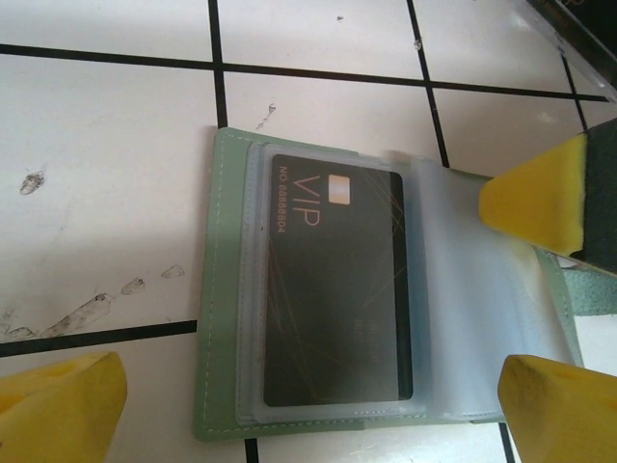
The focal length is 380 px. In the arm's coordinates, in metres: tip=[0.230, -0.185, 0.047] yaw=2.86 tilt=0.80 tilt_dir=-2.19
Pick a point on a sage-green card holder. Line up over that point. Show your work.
Sage-green card holder: pixel (220, 289)
Where the gripper would land: (279, 365)
Offset right in the picture: about -0.021 m
Offset up in the picture: about 0.024 m
Picture right, in the arm's axes = (cos(yaw), sin(yaw)) = (cos(2.86), sin(2.86)) = (-0.961, 0.278)
Picture up, in the arm's axes = (-sin(yaw), cos(yaw)) = (-0.278, -0.961)
Move = offset right * picture right + offset up * picture up = -0.021 * (-0.961, 0.278) + 0.024 * (-0.278, -0.961) = (0.014, -0.029) m
New position = tip + move = (0.230, -0.185) + (0.014, -0.029) = (0.244, -0.214) m
Length of the move = sqrt(0.014^2 + (-0.029)^2) = 0.032 m
Lined up already (within 0.02 m)? 0.032 >= 0.02, so no
